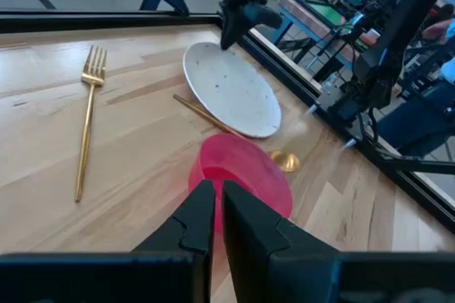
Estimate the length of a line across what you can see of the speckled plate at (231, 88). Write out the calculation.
Physical size ≈ 21.0 cm
Edge pixels: (189, 47), (274, 132)
Size in the image = sqrt((274 - 189)^2 + (132 - 47)^2) = 120 px
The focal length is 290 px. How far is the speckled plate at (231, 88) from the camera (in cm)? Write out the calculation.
Distance from the camera = focal length * physical size / size in the image = 290 * 21.0 / 120 = 50.8 cm
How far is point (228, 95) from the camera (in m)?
0.507
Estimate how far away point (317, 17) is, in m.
1.727
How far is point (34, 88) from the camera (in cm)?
31.0
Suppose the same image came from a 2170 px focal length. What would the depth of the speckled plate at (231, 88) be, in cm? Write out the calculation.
Distance from the camera = focal length * physical size / size in the image = 2170 * 21.0 / 120 = 379.8 cm
